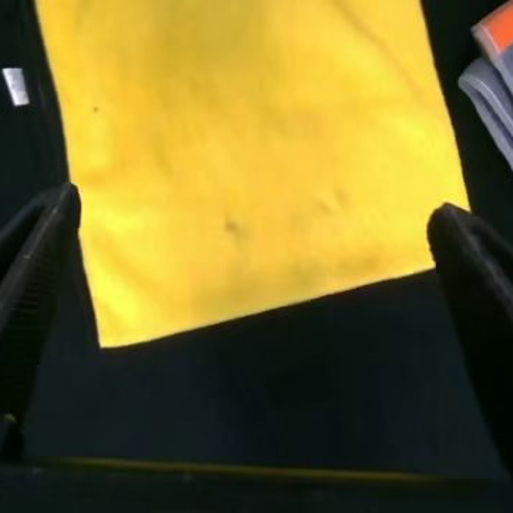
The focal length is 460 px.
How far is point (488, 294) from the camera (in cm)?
9.2
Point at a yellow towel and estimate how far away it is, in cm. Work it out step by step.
Location: (265, 164)
Edges: (72, 174), (442, 105)
Apparent size = sqrt((442 - 72)^2 + (174 - 105)^2) = 376 px
Real size ≈ 26.8 cm
Depth = focal length * real size / apparent size = 460 * 26.8 / 376 = 32.8 cm
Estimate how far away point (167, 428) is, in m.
0.317
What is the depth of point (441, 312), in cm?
34.4
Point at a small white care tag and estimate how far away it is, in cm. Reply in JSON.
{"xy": [14, 80], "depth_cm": 31.0}
